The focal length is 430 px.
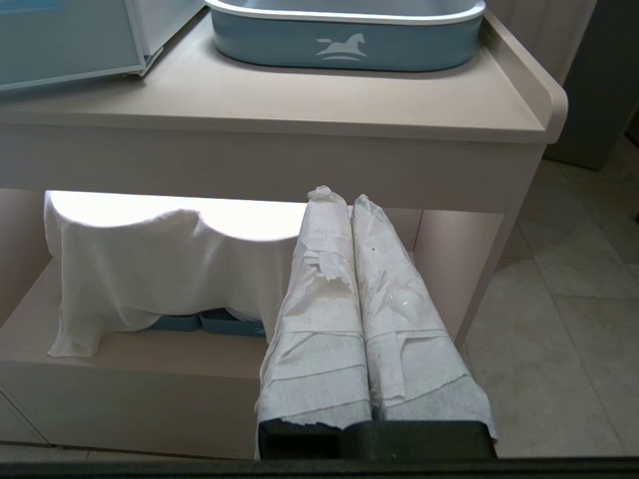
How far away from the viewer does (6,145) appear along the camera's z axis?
45.5cm

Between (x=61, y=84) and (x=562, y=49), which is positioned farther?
(x=562, y=49)

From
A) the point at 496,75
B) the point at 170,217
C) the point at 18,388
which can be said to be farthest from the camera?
the point at 18,388

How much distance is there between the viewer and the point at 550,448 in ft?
3.535

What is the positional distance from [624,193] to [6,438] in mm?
2266

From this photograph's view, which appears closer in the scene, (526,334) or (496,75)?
(496,75)

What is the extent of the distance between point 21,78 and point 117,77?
3.93 inches

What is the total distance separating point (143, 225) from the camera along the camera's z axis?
681 mm

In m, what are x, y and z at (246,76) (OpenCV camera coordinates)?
(-0.083, -0.184, 0.488)

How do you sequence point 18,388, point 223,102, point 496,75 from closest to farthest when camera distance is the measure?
point 223,102 < point 496,75 < point 18,388

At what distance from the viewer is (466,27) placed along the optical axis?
19.46 inches

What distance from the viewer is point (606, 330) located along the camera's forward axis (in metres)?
1.339

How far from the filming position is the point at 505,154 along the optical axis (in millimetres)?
434

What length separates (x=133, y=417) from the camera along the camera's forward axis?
882mm

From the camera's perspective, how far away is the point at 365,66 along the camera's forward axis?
50.3cm

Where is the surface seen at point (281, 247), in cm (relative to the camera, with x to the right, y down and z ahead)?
(-5.8, 1.1, 65.5)

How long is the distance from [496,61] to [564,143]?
167.6 cm

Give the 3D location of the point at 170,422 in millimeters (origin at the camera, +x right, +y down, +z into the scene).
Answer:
(-310, 379, 888)

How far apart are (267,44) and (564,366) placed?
4.006 ft

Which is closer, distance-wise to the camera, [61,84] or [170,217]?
[61,84]

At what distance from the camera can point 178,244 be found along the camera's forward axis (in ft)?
2.285

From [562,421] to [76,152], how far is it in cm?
125.9

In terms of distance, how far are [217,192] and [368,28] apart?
24.6 centimetres
